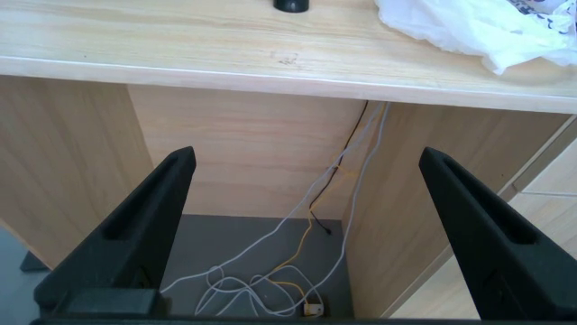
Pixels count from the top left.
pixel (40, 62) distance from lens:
0.25 meters.
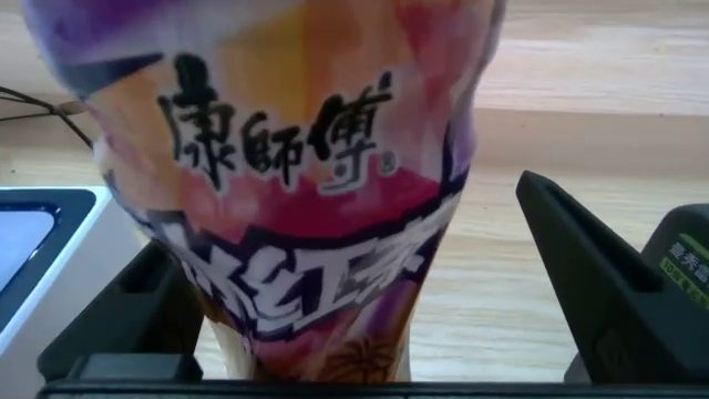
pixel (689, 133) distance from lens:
0.36 meters.
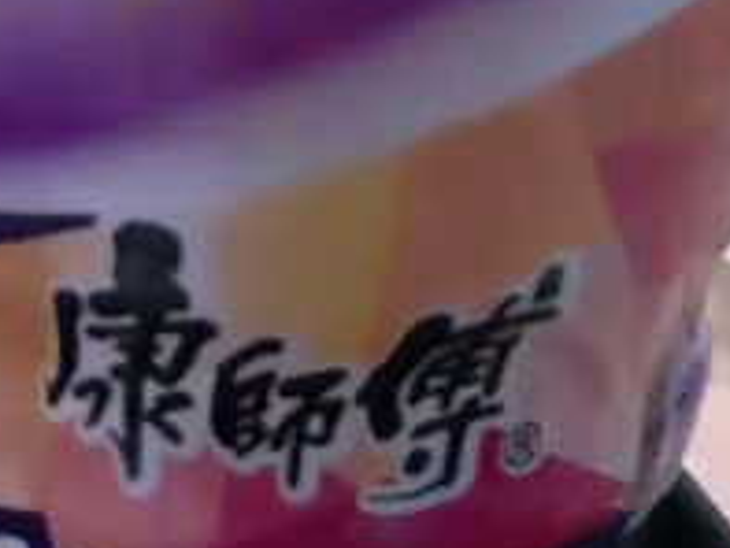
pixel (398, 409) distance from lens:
0.07 meters.
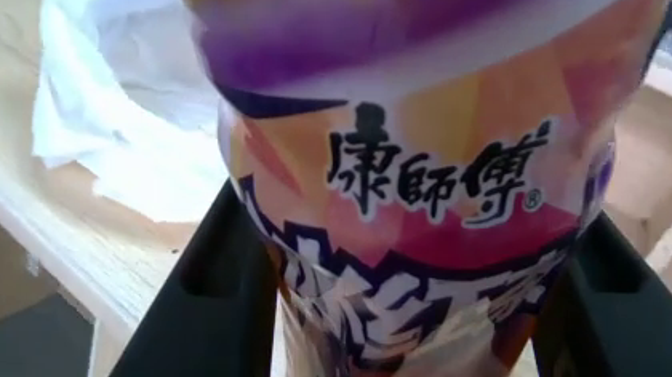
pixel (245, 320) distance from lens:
0.08 meters.
